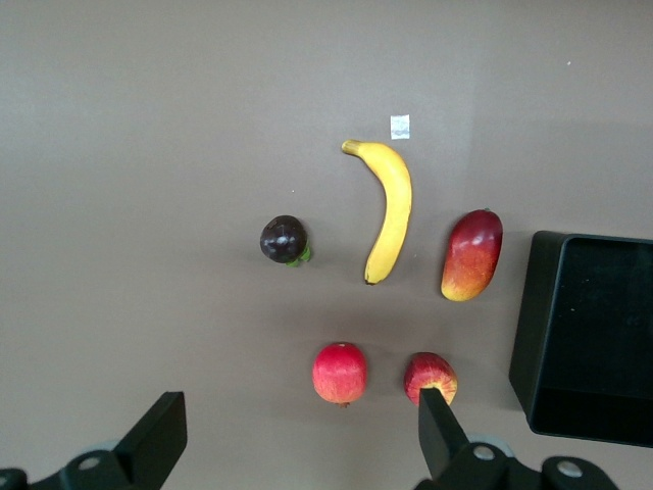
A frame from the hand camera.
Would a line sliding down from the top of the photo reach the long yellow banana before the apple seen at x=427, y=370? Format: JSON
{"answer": "yes"}
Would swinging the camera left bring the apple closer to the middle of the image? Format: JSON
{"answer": "no"}
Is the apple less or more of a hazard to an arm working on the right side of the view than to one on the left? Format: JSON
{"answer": "more"}
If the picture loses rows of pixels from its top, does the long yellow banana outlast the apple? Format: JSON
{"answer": "no"}
